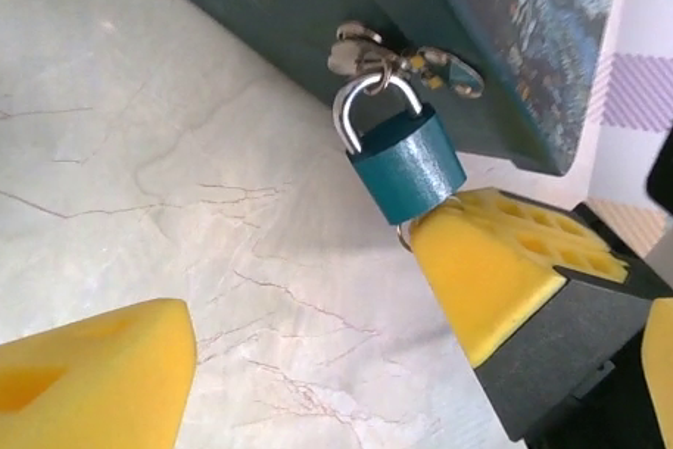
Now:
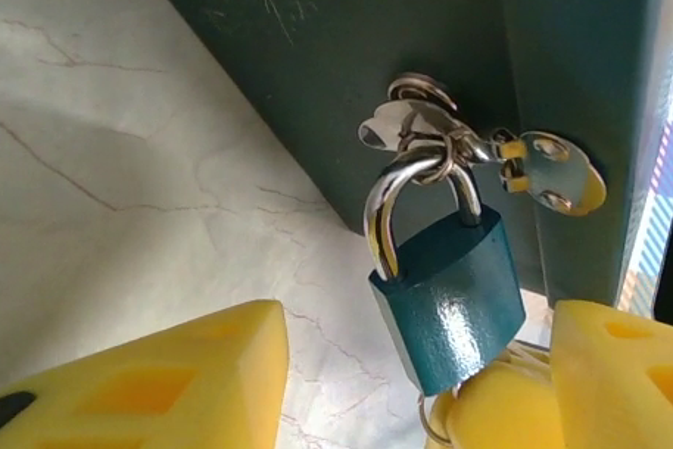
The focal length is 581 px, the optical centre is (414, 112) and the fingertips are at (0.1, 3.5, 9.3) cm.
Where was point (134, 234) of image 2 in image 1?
[81, 237]
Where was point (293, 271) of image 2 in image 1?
[251, 247]
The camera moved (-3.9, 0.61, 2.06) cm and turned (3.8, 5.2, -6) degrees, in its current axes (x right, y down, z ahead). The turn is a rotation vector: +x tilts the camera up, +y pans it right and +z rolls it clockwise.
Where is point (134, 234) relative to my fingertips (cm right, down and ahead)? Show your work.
Match in image 1: (81, 237)
Lens distortion: small
With the camera's turn undone = (81, 237) rotated by (-3.8, -5.2, 6) degrees = (-14, 245)
Parallax in x = -14 − 134 = -148 px
Pixels from centre = -14 − 414 = -428 px
Depth = (focal length × move right − pixels from centre × move ahead) / parallax = (581 × (-3.9) − (-428) × 2.06) / (-148) = (-2265.9 − (-881.68)) / (-148) = -1384.22 / (-148) = 9.4 cm
Right of the camera = (x − centre x) × depth / focal length = (134 − 414) × 9.4 / 581 = -4.5 cm
Down from the camera = (y − centre y) × depth / focal length = (234 − 112) × 9.4 / 581 = 2.0 cm
Offset = (right, down, depth) − fingertips = (-4.5, 2.0, 9.4) − (0.1, 3.5, 9.3) = (-4.6, -1.5, 0.1) cm
Would closing now pinch that exact spot? maybe
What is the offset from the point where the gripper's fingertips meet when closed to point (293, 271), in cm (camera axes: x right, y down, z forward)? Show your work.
Match in image 1: (251, 247)
Lens distortion: small
With the camera's turn undone = (251, 247) rotated by (-3.8, -5.2, 6) degrees = (173, 272)
Parallax in x = 173 − 293 = -120 px
Pixels from centre = 173 − 414 = -241 px
Depth = (focal length × move right − pixels from centre × move ahead) / parallax = (581 × (-3.9) − (-241) × 2.06) / (-120) = (-2265.9 − (-496.46)) / (-120) = -1769.44 / (-120) = 14.7 cm
Right of the camera = (x − centre x) × depth / focal length = (293 − 414) × 14.7 / 581 = -3.1 cm
Down from the camera = (y − centre y) × depth / focal length = (271 − 112) × 14.7 / 581 = 4.0 cm
Offset = (right, down, depth) − fingertips = (-3.1, 4.0, 14.7) − (0.1, 3.5, 9.3) = (-3.2, 0.5, 5.4) cm
Would closing now pinch that exact spot? no
